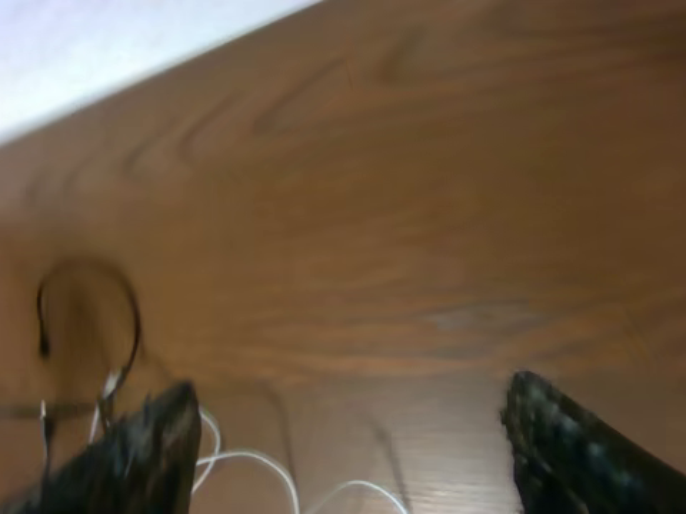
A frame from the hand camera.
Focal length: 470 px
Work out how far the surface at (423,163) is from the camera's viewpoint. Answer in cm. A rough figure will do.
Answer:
Roughly 38 cm from the viewpoint.
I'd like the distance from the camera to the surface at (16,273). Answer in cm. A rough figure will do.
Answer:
That's 62 cm.
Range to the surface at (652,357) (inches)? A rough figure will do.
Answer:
Estimated at 12 in.
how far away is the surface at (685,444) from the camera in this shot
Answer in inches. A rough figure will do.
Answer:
Roughly 11 in.
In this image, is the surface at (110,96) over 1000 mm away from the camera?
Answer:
no
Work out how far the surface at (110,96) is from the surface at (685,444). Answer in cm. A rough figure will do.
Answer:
Close to 65 cm.
